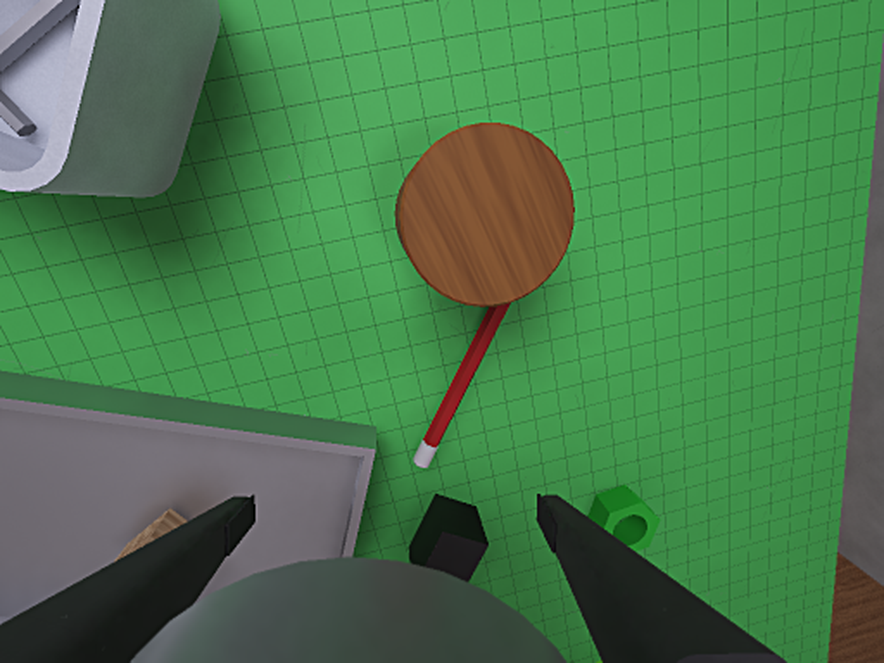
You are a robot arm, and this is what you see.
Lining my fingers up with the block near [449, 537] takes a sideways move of 2 cm to the right.
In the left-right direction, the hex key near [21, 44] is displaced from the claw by 14 cm to the left.
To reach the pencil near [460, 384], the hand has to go right.
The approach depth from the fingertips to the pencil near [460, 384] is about 8 cm.
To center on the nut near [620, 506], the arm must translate right.
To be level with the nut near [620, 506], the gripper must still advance 9 cm.
